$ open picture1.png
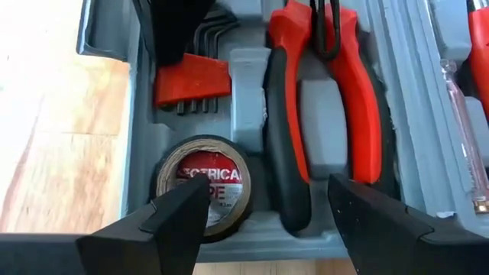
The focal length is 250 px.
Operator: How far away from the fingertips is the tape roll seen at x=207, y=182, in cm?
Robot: Distance is 2.8 centimeters.
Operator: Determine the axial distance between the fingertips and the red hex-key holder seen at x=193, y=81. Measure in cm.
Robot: About 1.7 centimeters along the axis.
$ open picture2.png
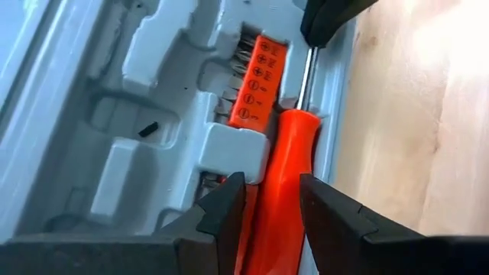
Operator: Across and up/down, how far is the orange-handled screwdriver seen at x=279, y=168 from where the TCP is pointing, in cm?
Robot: Shift it 0.5 centimeters to the right and 0.5 centimeters up.
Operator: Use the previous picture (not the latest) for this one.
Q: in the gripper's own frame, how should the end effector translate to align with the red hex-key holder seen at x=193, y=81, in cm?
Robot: Roughly 3.4 centimeters to the left and 4.2 centimeters up.
